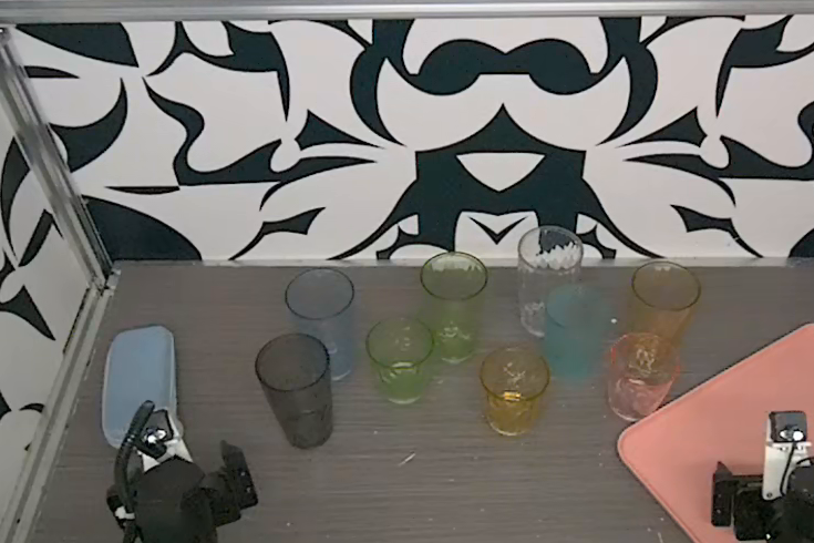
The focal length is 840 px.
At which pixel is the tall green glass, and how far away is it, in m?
(453, 283), 1.039 m
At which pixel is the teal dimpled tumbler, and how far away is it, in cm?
(578, 326), 104.7 cm
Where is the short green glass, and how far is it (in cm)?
(401, 364), 111.5 cm
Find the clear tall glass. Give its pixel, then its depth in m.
(552, 263), 1.136 m
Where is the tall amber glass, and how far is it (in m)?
(665, 295), 1.023 m
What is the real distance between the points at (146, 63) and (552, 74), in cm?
50.4
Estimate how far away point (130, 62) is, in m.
1.028
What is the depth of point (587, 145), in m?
1.143
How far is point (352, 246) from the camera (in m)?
1.269
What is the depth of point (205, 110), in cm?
108.6
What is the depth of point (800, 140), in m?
1.141
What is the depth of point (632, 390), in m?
1.077
